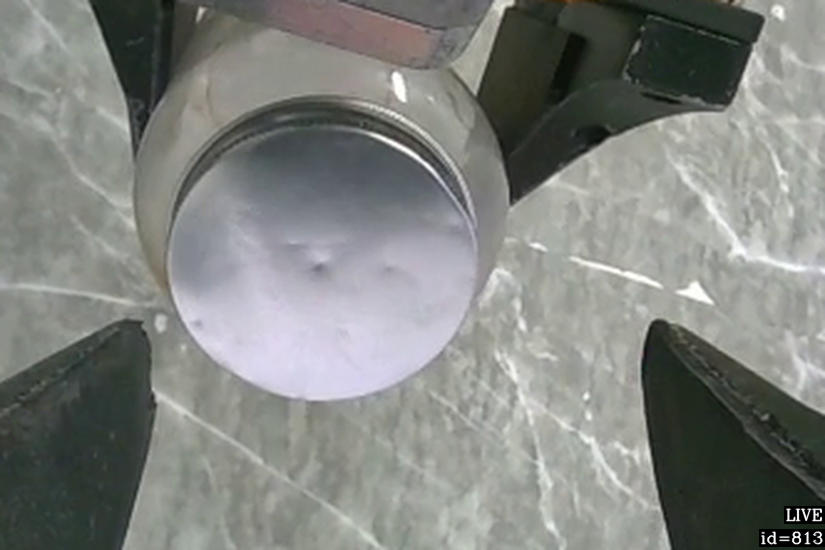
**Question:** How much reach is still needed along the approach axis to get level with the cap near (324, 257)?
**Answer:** About 21 millimeters.

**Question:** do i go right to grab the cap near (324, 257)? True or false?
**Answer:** False.

